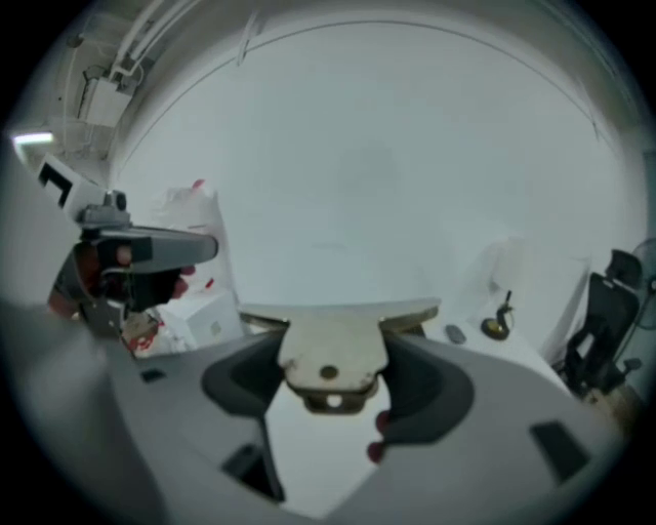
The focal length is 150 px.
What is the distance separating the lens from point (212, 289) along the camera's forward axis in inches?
24.52

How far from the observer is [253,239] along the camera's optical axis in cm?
60.9

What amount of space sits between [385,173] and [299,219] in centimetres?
33.6

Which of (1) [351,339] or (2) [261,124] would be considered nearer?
(1) [351,339]

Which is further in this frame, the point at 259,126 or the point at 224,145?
the point at 224,145

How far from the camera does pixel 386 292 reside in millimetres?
553

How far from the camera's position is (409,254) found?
49.9 cm

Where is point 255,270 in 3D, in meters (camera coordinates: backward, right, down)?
(-0.647, -0.336, 0.052)

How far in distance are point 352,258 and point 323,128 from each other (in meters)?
0.475

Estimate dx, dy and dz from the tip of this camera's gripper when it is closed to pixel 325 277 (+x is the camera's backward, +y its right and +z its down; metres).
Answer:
(-0.480, -0.015, 0.019)

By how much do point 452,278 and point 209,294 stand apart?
1.021 meters

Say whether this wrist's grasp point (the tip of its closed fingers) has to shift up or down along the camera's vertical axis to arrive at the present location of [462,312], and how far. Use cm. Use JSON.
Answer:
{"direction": "down", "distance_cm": 16.9}

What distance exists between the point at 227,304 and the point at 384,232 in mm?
776

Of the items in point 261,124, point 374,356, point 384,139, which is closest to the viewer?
point 374,356

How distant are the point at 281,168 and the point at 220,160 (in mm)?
343

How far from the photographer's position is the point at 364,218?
1.643 feet

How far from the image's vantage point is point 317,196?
0.513 metres

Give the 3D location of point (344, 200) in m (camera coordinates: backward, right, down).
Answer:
(-0.498, 0.046, -0.195)

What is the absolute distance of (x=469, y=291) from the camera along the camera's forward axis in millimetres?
478

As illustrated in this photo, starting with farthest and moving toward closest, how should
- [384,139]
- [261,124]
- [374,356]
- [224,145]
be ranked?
[224,145] > [261,124] > [384,139] > [374,356]

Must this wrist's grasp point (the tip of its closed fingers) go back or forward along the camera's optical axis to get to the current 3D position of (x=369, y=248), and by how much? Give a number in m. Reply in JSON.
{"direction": "forward", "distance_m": 0.417}

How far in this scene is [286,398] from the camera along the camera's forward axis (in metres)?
0.297

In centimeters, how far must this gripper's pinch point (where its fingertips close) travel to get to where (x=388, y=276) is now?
47.9

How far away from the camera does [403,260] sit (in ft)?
1.669

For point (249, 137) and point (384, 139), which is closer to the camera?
point (384, 139)

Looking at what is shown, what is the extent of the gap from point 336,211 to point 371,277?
26.5 cm

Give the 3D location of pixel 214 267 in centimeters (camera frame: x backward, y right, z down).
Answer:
(-64.8, -56.7, 4.2)
